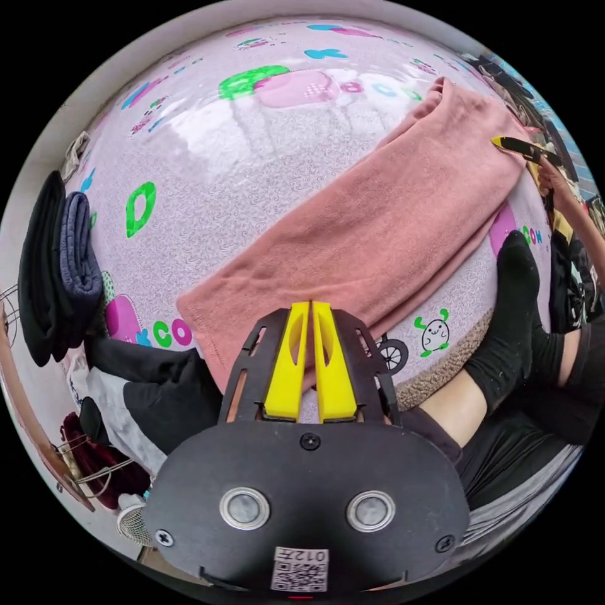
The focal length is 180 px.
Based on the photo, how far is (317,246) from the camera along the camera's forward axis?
18.2 cm

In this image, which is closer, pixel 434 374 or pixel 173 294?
pixel 434 374

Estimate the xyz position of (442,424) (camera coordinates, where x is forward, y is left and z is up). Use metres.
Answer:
(0.128, -0.148, -0.127)

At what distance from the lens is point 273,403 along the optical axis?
6.4 centimetres

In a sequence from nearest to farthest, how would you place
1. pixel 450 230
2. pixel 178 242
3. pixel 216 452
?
pixel 216 452 → pixel 450 230 → pixel 178 242

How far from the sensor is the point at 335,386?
0.234 ft

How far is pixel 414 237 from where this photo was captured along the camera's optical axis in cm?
16.6

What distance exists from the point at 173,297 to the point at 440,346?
0.364 m

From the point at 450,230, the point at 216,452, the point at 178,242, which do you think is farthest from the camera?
the point at 178,242

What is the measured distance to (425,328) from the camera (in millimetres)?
192

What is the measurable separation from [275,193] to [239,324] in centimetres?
15.3

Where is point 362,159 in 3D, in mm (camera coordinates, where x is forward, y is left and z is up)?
(159, -67, 171)

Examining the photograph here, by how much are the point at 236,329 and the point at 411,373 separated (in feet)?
0.762

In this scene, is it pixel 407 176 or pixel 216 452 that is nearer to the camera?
pixel 216 452

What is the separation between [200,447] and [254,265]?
17.2 centimetres

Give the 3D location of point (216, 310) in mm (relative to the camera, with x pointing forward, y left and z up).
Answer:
(193, 103, -5)

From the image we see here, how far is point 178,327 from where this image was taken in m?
0.204

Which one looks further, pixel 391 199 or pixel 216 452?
pixel 391 199

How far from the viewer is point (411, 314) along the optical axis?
0.623 feet

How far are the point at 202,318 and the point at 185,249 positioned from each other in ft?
0.294

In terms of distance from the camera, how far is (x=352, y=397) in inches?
2.59

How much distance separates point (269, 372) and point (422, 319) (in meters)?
0.199

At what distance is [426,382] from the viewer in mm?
171
